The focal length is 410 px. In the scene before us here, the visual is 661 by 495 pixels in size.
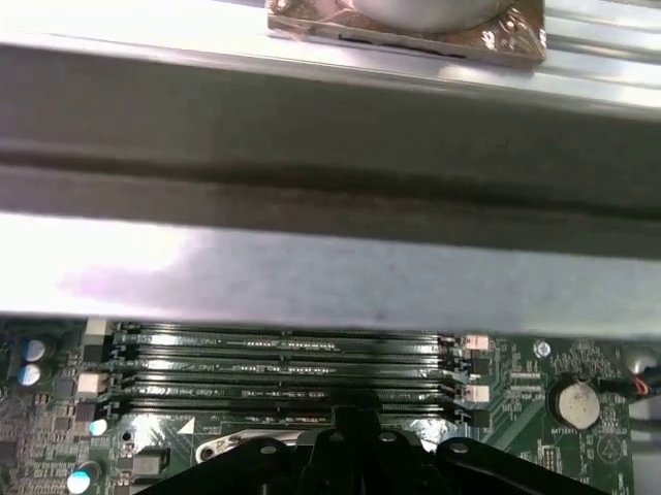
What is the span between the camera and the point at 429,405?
17.7 cm

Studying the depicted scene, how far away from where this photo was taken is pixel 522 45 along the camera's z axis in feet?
0.765

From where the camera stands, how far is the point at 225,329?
170 millimetres

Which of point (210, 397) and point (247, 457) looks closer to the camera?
point (247, 457)

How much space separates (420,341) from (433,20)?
0.171m

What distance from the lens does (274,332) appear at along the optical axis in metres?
0.169

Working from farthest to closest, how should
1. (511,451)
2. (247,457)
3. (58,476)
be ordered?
(511,451) → (58,476) → (247,457)

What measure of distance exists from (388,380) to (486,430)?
5.0 cm

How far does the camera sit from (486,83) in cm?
23.8

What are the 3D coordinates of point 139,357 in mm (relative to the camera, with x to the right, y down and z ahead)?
(-76, 42, 164)

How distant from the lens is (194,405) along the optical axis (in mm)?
166

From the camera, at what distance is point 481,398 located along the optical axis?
16.4 cm

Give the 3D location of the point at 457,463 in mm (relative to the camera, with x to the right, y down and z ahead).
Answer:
(32, 53, 103)

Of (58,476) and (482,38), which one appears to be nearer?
(58,476)

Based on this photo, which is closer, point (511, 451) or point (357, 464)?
point (357, 464)

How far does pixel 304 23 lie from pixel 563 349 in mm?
212

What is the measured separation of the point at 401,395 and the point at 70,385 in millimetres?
135

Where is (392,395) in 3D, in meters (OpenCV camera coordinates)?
(0.028, 0.061, 0.176)

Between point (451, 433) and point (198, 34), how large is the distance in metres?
0.234

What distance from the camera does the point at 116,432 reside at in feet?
0.531

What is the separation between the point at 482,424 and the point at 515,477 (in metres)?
0.073

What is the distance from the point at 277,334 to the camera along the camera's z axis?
168 mm

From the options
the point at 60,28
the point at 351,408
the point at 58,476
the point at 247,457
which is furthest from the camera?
the point at 60,28
